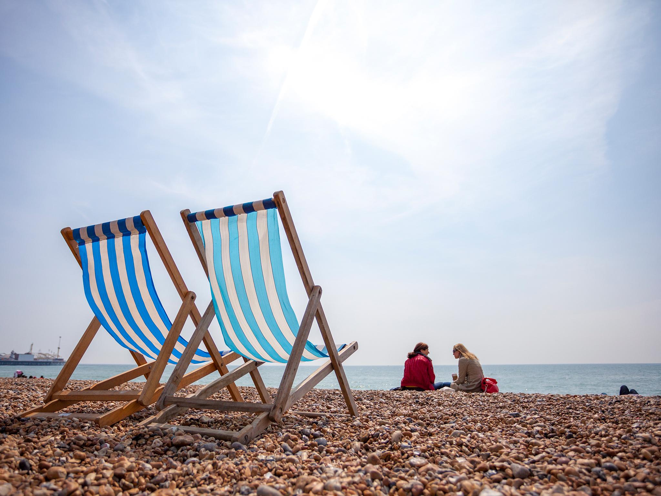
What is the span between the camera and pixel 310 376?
3369 millimetres

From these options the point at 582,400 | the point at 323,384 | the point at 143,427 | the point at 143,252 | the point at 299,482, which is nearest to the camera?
the point at 299,482

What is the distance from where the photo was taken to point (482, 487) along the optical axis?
1708mm

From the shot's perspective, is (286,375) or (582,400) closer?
(286,375)

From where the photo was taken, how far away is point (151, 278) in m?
3.54

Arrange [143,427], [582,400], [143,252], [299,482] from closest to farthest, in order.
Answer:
[299,482]
[143,427]
[143,252]
[582,400]

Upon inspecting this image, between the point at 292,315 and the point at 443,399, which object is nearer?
the point at 292,315

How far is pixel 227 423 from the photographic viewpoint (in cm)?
314

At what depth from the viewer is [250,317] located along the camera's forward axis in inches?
128

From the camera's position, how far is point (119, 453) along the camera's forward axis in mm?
2201

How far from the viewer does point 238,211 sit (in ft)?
10.3

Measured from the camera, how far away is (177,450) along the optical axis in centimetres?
236

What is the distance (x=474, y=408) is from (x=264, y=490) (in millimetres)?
2957

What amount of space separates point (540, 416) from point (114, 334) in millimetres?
3841

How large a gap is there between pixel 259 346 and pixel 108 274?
1.56 meters

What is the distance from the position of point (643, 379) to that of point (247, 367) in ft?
129

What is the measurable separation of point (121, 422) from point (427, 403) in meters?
3.18

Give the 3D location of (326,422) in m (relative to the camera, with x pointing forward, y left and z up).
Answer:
(3.16, 0.03, -1.42)

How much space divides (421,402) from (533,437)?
6.64ft

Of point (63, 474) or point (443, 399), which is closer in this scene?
point (63, 474)

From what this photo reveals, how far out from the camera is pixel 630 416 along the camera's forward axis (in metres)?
3.19

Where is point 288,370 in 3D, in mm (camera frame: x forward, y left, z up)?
(2867, 311, -901)

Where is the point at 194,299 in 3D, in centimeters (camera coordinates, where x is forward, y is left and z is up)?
(348, 122, -46)
